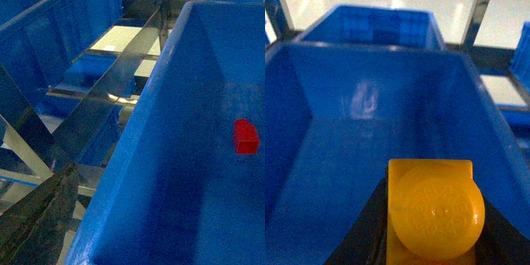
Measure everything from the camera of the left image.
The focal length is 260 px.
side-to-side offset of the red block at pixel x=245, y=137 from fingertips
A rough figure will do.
Just about 12 centimeters right.
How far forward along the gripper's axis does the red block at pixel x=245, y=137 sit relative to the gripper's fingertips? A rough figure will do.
Approx. 26 centimeters.
